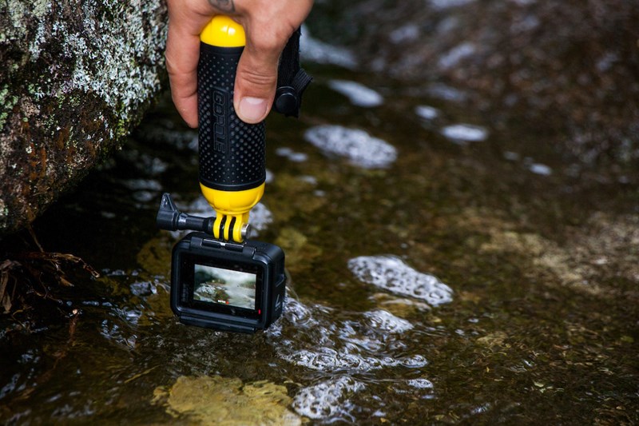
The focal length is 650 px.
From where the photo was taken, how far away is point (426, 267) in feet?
7.59

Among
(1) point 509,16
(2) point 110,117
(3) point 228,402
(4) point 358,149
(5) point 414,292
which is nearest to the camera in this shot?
(3) point 228,402

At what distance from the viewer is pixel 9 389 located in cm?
148

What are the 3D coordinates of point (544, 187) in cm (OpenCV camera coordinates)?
(106, -12, 305)

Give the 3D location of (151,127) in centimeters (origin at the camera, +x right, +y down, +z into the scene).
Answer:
(-77, -39, 298)

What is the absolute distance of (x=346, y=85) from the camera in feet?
13.1

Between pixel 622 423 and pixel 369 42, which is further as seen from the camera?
pixel 369 42

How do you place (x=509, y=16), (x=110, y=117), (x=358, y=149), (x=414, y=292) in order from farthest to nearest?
(x=509, y=16) > (x=358, y=149) > (x=414, y=292) > (x=110, y=117)

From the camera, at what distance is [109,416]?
4.74ft

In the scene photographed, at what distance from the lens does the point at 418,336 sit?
1.90 m

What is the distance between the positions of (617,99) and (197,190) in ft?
8.55

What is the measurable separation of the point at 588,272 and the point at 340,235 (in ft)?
3.00

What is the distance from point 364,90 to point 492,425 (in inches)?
108

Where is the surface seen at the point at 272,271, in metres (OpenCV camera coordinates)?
(-0.12, 0.15, 1.66)

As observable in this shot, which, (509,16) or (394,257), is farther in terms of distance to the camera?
(509,16)

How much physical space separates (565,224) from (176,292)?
1.74m

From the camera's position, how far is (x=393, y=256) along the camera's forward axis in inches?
92.5

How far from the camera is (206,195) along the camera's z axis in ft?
5.65

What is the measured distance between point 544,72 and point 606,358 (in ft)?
8.50

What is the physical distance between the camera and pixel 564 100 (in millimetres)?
3859

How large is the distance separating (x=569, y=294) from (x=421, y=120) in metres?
1.69

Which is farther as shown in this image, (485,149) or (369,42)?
(369,42)

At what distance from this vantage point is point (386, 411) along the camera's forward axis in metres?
1.57
